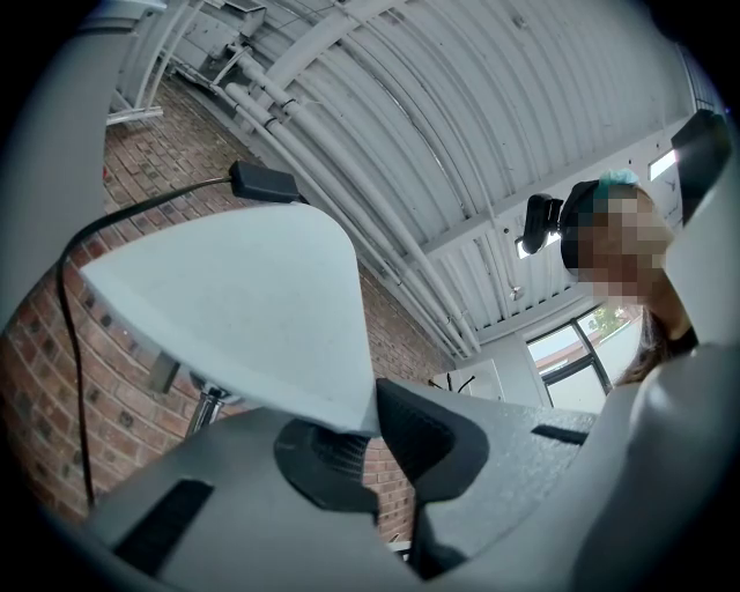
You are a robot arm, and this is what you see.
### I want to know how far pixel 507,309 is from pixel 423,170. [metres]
2.3 m

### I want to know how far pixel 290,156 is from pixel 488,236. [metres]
1.9 m

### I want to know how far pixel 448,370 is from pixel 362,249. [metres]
1.9 m

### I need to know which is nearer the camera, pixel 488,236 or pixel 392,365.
Pixel 392,365

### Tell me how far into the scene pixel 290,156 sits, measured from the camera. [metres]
0.9 m

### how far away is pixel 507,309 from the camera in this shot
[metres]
2.3 m

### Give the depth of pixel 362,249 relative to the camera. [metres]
1.5 m

